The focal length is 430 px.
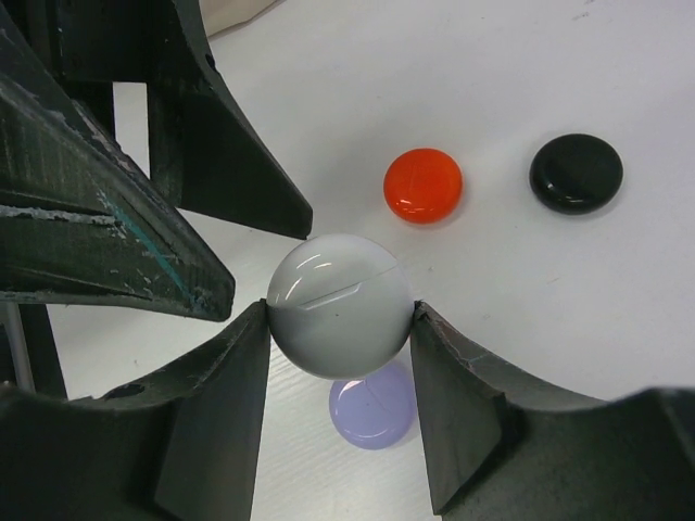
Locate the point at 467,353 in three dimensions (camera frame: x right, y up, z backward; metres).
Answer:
(0.027, -0.021, -0.096)

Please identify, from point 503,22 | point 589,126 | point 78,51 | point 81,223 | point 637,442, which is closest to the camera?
point 637,442

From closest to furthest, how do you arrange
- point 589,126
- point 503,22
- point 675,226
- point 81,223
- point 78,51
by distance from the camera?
point 81,223
point 78,51
point 675,226
point 589,126
point 503,22

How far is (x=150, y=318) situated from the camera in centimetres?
30.0

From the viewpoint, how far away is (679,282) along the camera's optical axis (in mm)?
229

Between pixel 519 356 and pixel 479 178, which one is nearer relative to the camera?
pixel 519 356

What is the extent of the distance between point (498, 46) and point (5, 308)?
1.349ft

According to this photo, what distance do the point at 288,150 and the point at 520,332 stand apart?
7.86 inches

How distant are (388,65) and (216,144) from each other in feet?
0.62

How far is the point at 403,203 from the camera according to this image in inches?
10.20

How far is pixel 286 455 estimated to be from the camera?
0.832 feet

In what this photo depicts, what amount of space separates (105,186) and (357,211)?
197 mm

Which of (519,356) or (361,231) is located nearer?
(519,356)

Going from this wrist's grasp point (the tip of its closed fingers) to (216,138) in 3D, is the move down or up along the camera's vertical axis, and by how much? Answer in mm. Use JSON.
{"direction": "up", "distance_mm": 66}

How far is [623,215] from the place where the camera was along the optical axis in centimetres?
24.4

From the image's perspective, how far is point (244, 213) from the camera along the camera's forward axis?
17.9cm

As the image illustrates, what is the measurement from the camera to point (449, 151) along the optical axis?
0.28m

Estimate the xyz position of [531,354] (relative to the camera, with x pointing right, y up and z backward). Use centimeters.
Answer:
(10.3, -5.2, -23.7)

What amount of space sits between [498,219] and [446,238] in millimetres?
33

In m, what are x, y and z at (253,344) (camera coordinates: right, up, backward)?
(-0.024, -0.022, -0.111)

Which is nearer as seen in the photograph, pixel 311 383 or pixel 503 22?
pixel 311 383

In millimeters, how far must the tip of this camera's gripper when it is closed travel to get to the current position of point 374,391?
100

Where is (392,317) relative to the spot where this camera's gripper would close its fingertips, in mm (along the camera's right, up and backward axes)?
(16, -1, 17)

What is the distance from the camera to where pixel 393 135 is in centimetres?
29.3

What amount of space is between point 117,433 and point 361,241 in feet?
0.32

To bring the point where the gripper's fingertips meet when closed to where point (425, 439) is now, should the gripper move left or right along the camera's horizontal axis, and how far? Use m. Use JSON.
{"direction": "right", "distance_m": 0.023}

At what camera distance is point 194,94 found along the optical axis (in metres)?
0.16
